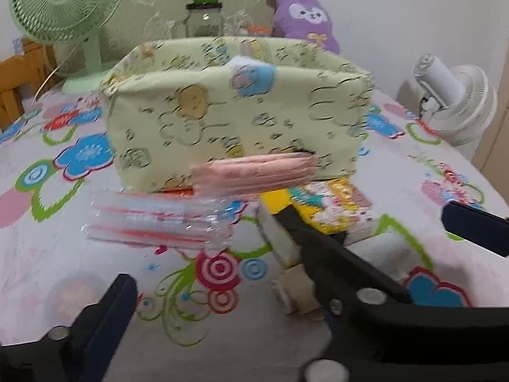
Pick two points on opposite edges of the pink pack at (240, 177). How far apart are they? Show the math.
Physical span ≈ 9.4 cm
Edge pixels: (192, 184), (314, 168)
Span in the image = √((314 - 192)² + (184 - 168)²) = 123 px
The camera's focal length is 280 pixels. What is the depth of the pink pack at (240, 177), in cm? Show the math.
Distance = focal length × physical span / span in the image = 280 × 9.4 / 123 = 21.4 cm
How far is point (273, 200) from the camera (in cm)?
17.8
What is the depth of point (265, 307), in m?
0.147
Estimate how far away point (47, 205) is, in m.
0.211
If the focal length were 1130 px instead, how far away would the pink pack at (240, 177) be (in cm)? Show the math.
Distance = focal length × physical span / span in the image = 1130 × 9.4 / 123 = 86.4 cm
